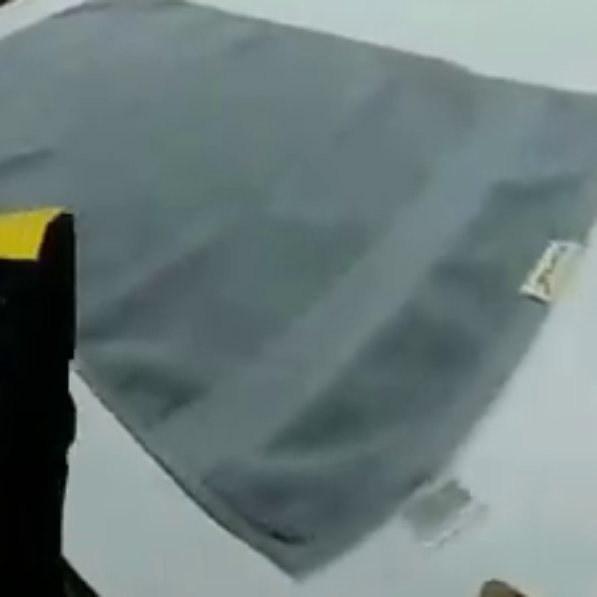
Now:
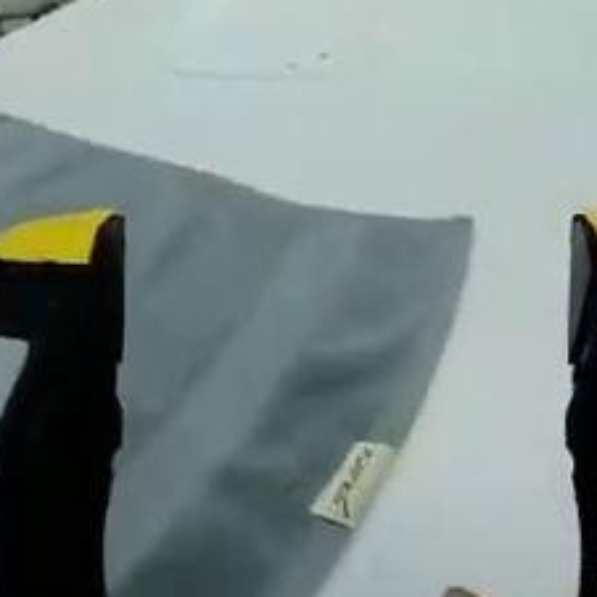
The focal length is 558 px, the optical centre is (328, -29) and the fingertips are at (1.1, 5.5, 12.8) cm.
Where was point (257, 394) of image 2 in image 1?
[465, 209]
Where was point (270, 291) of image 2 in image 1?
[468, 136]
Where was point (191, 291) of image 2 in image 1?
[397, 134]
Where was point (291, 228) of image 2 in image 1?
[480, 92]
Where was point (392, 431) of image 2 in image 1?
[577, 235]
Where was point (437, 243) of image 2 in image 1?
out of view
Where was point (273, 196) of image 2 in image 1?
[461, 68]
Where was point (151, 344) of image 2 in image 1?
[364, 174]
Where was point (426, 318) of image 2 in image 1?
[596, 161]
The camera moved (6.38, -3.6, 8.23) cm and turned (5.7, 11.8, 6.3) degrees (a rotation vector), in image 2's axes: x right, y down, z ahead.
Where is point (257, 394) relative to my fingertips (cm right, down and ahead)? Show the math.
Same point in image 1: (465, 209)
Lens distortion: too large to triangulate
Estimated depth ≈ 19.5 cm
Right of the camera ≈ -3.2 cm
Down from the camera ≈ 19.0 cm
From the fingertips = (right, down, depth) - fingertips = (-3.2, 19.0, 19.5) - (1.1, 5.5, 12.8) = (-4.3, 13.5, 6.7) cm
Would the fingertips close on that exact spot? no
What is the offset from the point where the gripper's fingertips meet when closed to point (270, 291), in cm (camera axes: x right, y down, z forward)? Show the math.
Same point in image 1: (468, 136)
Lens distortion: too large to triangulate
Estimated depth ≈ 26.3 cm
Right of the camera ≈ -3.1 cm
Down from the camera ≈ 17.2 cm
From the fingertips = (right, down, depth) - fingertips = (-3.1, 17.2, 26.3) - (1.1, 5.5, 12.8) = (-4.2, 11.7, 13.5) cm
Would the fingertips close on that exact spot? no
